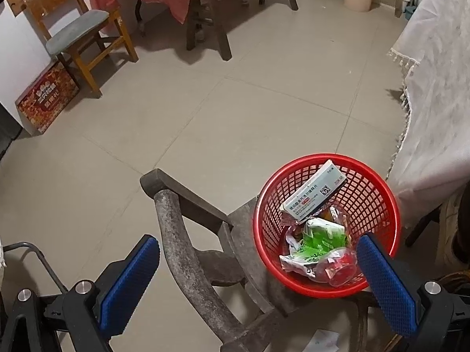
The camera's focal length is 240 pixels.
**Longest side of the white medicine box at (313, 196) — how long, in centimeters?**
10.4

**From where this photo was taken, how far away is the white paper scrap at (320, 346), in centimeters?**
54.0

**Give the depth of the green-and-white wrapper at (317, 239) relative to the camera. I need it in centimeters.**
36.5

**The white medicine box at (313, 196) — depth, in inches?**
14.3

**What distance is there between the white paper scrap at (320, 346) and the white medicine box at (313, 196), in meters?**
0.505

